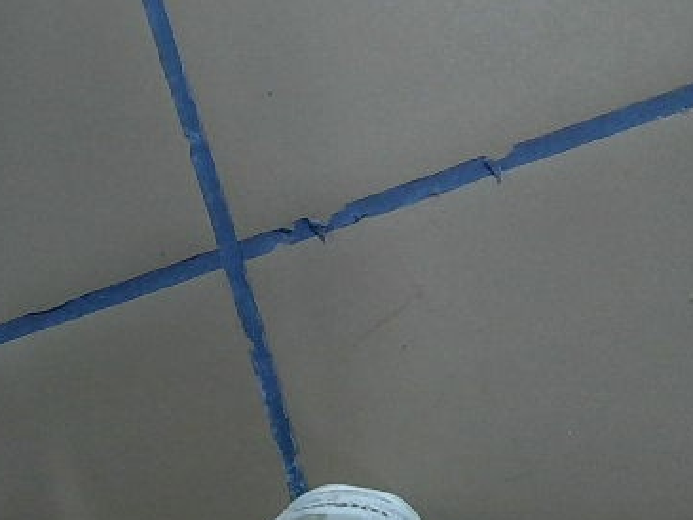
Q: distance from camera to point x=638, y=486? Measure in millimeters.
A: 382 mm
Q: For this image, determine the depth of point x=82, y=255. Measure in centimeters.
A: 42.7 cm
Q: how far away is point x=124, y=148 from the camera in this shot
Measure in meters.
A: 0.433 m
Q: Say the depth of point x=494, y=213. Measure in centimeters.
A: 40.6 cm
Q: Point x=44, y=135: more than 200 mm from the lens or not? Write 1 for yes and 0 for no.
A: 1
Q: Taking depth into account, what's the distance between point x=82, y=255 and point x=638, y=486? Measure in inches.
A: 10.9 in
